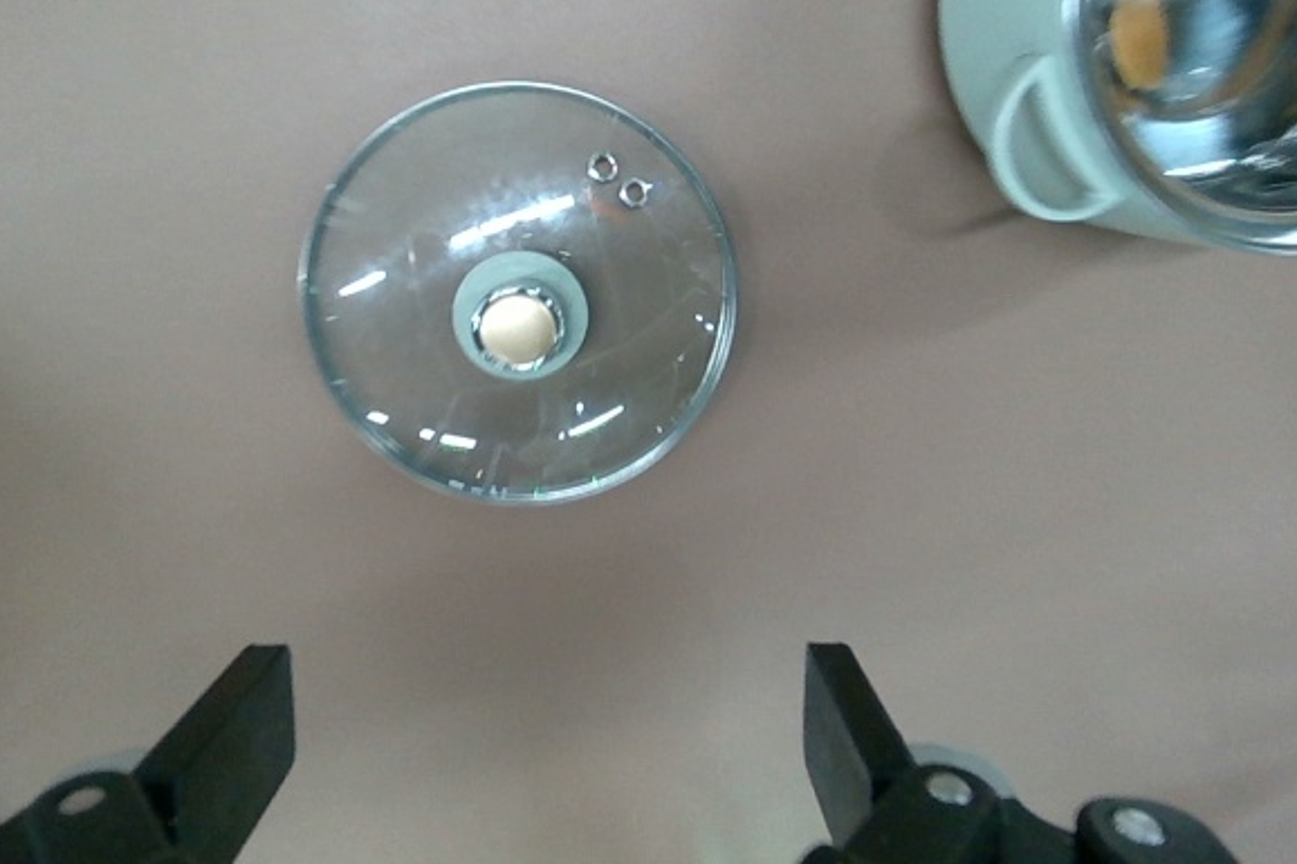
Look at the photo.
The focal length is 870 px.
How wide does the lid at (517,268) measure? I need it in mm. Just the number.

238

